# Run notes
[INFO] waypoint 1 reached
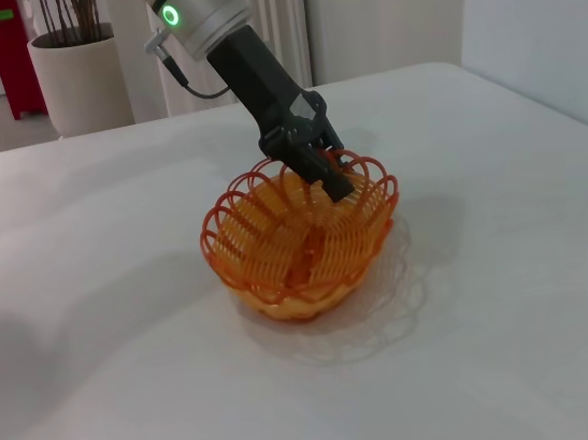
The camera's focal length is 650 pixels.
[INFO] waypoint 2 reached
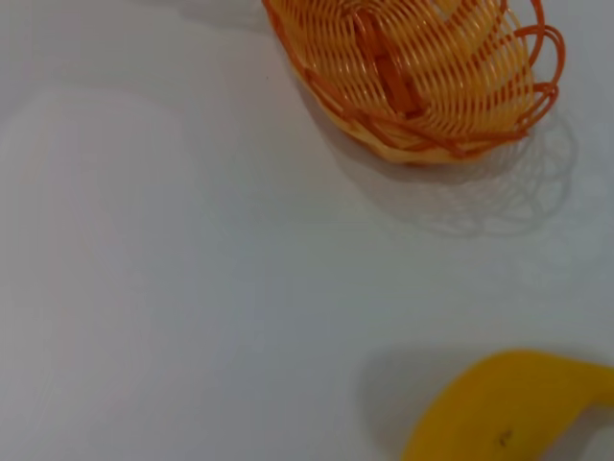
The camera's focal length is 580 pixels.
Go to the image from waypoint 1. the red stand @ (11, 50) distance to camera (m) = 2.67
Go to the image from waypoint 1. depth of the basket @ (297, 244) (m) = 0.45
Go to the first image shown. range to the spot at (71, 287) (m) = 0.47
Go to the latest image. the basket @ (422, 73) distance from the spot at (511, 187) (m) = 0.08
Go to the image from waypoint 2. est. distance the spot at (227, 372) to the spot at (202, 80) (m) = 0.15
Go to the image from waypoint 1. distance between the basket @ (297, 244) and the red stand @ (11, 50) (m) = 2.60
